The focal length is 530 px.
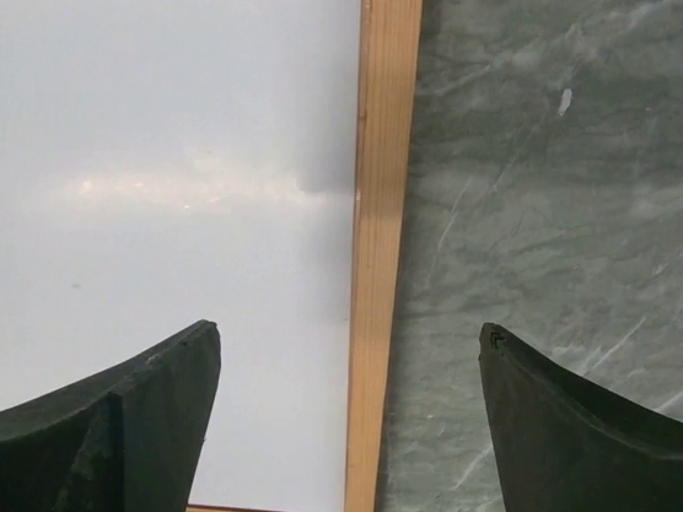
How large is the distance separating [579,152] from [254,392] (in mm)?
174

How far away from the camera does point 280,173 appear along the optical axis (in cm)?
19.7

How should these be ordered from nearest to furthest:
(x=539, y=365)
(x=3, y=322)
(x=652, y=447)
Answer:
(x=652, y=447) < (x=539, y=365) < (x=3, y=322)

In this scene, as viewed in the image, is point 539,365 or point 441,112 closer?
point 539,365

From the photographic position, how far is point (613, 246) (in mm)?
198

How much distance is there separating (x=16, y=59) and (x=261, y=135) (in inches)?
3.36

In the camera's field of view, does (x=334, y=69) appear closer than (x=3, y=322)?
Yes

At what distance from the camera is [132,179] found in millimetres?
204

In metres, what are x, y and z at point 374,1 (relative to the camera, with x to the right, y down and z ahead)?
(0.009, -0.071, 0.149)

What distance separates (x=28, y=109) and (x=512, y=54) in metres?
0.168

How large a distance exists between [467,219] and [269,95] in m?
0.084

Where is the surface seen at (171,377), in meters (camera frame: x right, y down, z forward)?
(-0.036, 0.026, 0.114)

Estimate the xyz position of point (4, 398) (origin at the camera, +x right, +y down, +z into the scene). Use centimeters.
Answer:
(-16.8, 7.1, 27.0)

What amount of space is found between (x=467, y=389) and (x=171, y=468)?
15.8 cm

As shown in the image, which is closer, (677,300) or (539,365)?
(539,365)

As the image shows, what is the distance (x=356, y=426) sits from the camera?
23.2cm

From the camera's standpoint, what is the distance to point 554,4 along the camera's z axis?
0.160 metres

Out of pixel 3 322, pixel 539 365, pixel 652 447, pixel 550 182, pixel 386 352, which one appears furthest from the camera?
pixel 3 322

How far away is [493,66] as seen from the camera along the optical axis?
171mm

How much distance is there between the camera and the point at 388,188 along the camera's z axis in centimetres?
17.6

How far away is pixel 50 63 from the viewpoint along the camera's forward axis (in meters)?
0.185

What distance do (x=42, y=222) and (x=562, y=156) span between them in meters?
0.200

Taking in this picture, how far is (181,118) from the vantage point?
191mm
